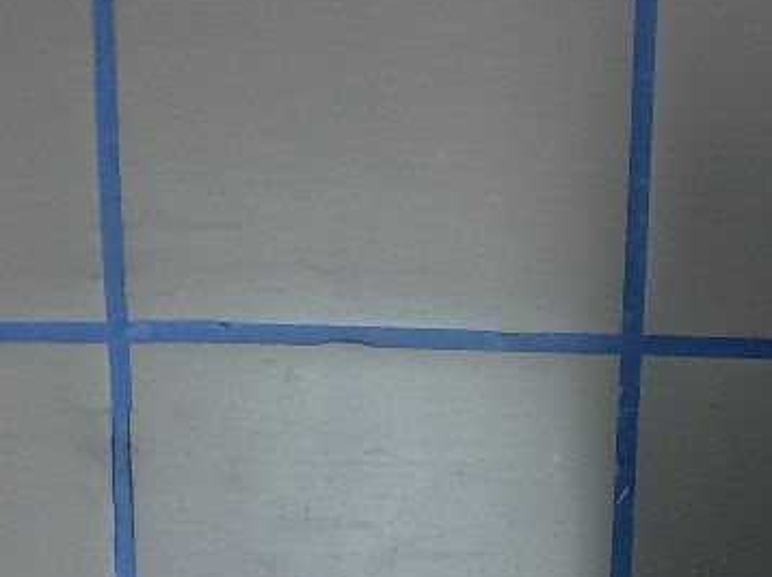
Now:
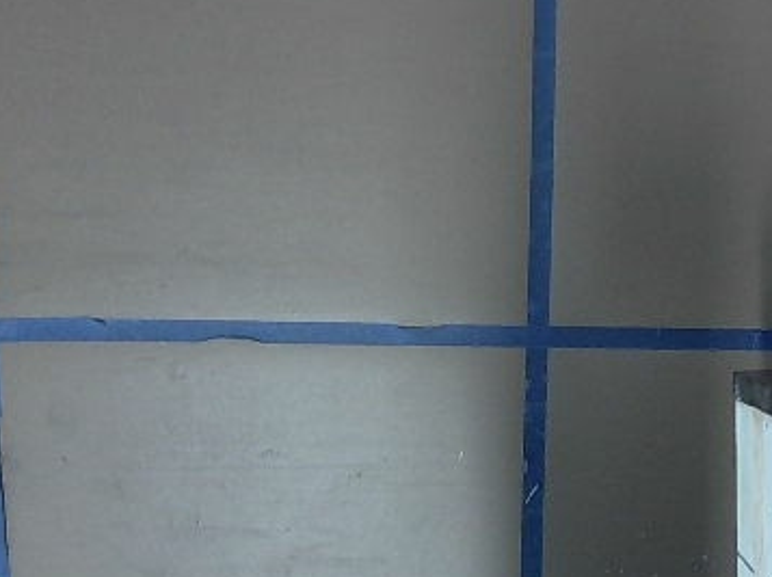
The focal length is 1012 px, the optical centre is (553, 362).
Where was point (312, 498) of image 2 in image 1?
[415, 493]
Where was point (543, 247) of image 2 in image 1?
[639, 258]
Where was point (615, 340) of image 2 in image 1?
[706, 348]
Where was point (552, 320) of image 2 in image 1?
[646, 329]
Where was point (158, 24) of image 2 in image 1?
[284, 48]
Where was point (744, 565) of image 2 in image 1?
out of view
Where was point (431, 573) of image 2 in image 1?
[525, 569]
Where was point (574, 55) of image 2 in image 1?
[671, 74]
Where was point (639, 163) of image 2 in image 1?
[732, 178]
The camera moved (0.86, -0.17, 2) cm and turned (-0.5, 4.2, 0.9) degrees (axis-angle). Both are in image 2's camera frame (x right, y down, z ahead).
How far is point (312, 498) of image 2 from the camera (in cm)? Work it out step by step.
Match in image 1: (415, 493)
Lens distortion: small
Without the rotation = (415, 493) rotated by (0.5, -4.2, -0.9) degrees = (341, 488)
Shift in x = 341 - 312 = 29 px
Pixels from centre = 341 - 553 = -212 px
Depth = (focal length * move right - pixels from centre * move ahead) / shift = (1012 * 0.86 - (-212) * 2) / 29 = (870.32 - (-424)) / 29 = 1294.32 / 29 = 44.6 cm
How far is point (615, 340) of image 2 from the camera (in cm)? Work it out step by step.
Match in image 1: (706, 348)
Lens distortion: small
Without the rotation = (706, 348) rotated by (0.5, -4.2, -0.9) degrees = (631, 338)
Shift in x = 631 - 615 = 16 px
Pixels from centre = 631 - 553 = 78 px
Depth = (focal length * move right - pixels from centre * move ahead) / shift = (1012 * 0.86 - 78 * 2) / 16 = (870.32 - 156) / 16 = 714.32 / 16 = 44.6 cm
